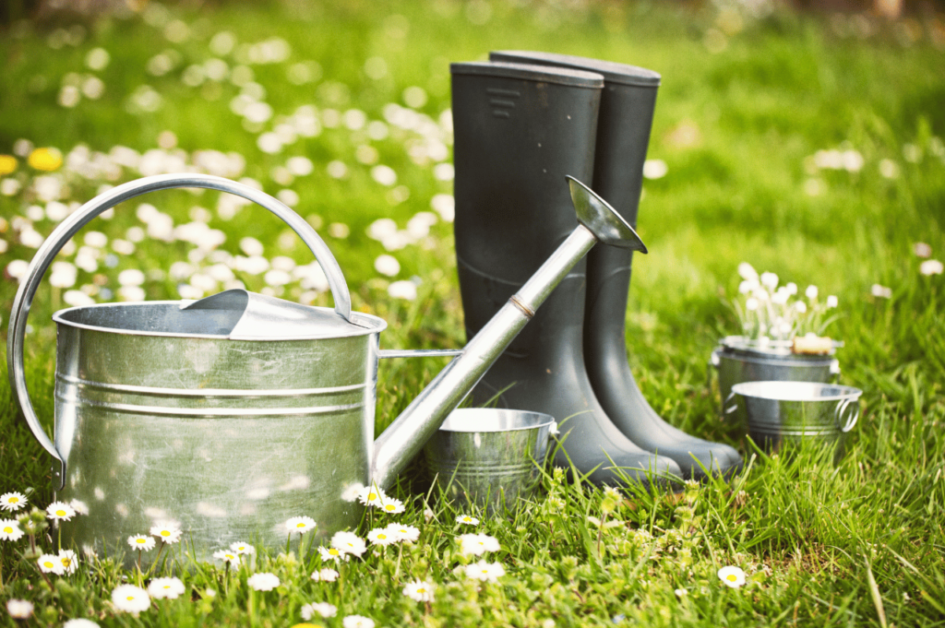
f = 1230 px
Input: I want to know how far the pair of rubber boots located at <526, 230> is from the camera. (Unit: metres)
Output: 1.193 metres
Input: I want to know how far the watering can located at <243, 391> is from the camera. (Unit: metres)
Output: 0.961 metres
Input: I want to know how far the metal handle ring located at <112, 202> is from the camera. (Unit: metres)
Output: 0.979 metres
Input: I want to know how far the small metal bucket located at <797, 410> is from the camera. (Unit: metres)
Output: 1.194 metres
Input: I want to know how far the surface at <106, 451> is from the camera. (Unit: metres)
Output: 0.966 metres
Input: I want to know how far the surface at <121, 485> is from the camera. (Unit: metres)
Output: 0.964 metres
